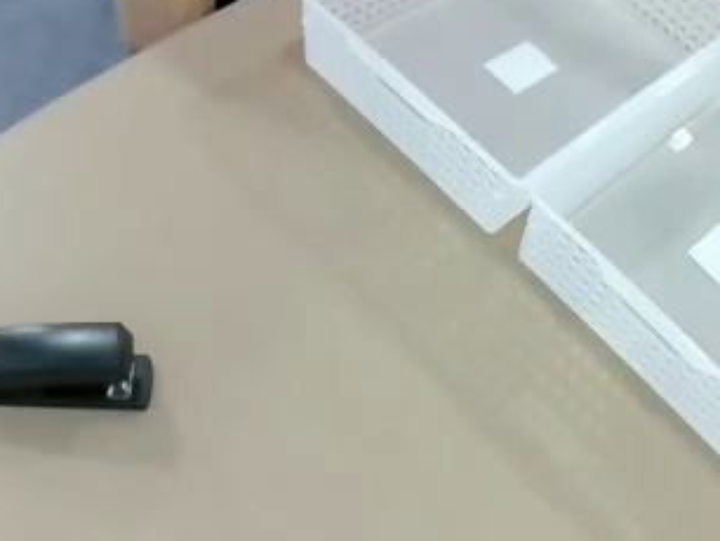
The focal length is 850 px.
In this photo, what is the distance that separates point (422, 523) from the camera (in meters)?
0.459

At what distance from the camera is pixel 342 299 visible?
52.5 cm

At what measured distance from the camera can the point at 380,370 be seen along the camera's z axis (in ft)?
1.650

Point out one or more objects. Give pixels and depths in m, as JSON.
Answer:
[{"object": "table", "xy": [391, 464], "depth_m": 0.475}]

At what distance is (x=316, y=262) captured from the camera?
53.6 cm

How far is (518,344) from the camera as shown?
1.710 ft

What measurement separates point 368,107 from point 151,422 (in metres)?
0.256

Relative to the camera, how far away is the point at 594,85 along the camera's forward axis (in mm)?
641

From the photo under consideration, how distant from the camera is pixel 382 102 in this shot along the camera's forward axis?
555 mm

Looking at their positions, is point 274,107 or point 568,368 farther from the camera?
point 274,107

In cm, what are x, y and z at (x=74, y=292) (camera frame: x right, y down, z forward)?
(-17.6, 1.2, 50.8)

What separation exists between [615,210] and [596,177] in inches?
1.28

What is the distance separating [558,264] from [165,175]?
26.1cm

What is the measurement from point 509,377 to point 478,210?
11.2 cm

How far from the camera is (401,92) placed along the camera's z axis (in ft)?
1.713

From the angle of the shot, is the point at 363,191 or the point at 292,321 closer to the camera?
the point at 292,321

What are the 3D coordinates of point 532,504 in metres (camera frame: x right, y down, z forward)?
(0.098, 0.134, 0.471)

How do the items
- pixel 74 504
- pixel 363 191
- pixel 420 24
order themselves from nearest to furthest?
pixel 74 504
pixel 363 191
pixel 420 24
